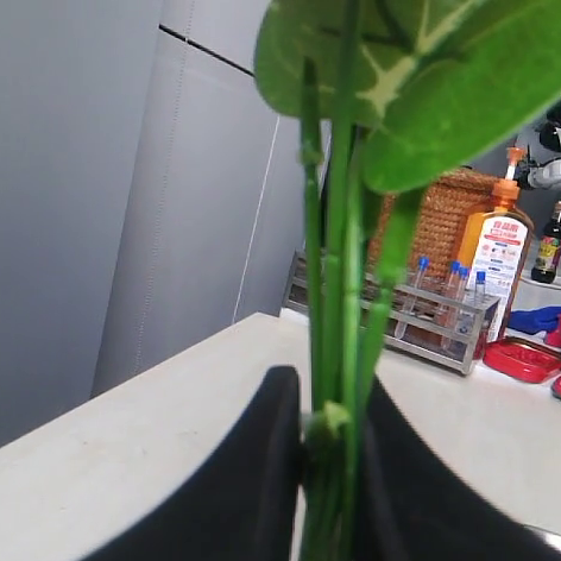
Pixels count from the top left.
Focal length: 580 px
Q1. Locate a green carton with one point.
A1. green carton not found

Q2. In the wrist view, how should the gripper be shifted to sit in line with the stems at pixel (334,355)? Roughly is fine. Spell it out.
A2. right zero centimetres; up two centimetres

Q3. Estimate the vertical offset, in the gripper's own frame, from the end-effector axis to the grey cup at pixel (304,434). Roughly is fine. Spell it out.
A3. not in the image

